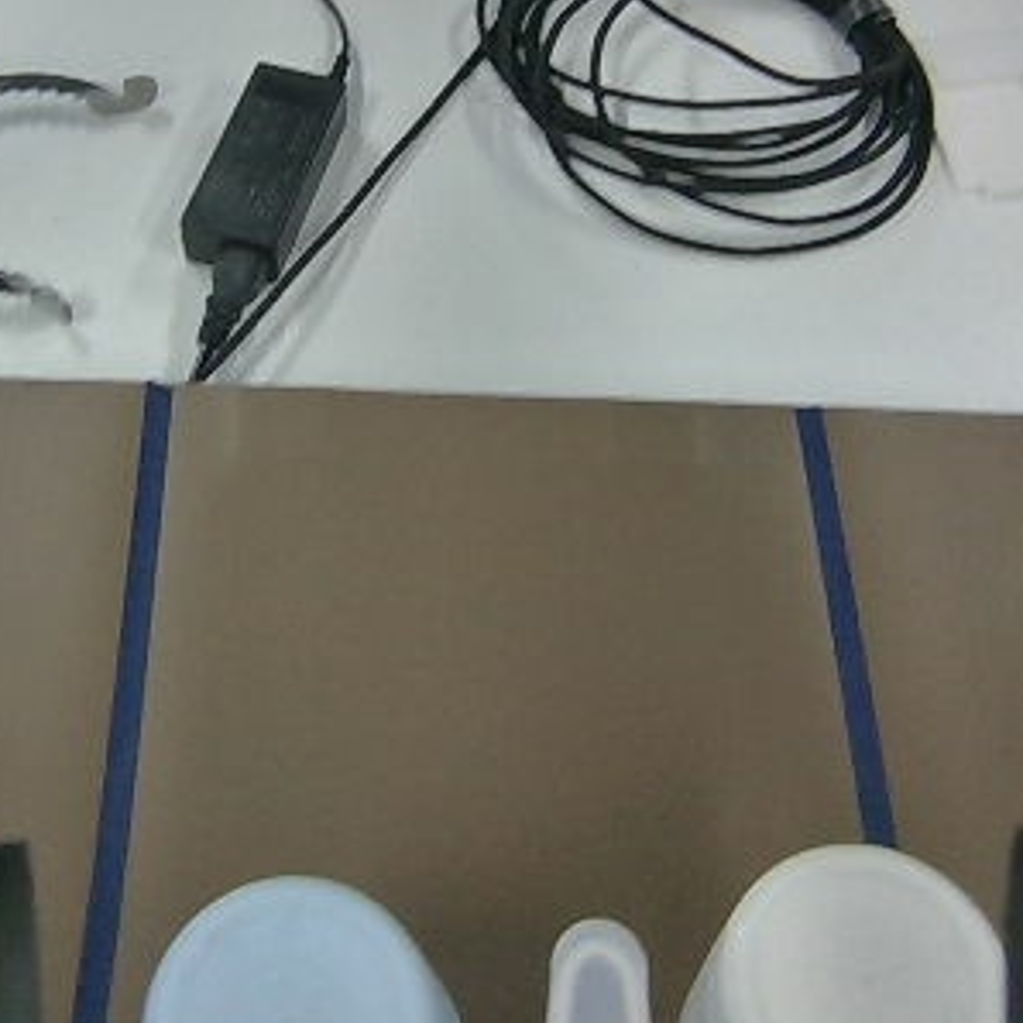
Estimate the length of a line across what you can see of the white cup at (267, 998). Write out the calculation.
Real span ≈ 6.0 cm
Edge pixels: (145, 998), (447, 998)
Span in the image = 447 - 145 = 302 px
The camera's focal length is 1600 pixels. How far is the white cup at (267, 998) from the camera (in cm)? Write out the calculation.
Distance from the camera = focal length · real span / span in the image = 1600 · 6.0 / 302 = 31.8 cm
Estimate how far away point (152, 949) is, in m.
0.468
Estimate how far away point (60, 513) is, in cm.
55.2
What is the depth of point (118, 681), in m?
0.517
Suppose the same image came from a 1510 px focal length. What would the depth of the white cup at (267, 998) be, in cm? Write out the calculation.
Distance from the camera = focal length · real span / span in the image = 1510 · 6.0 / 302 = 30.0 cm
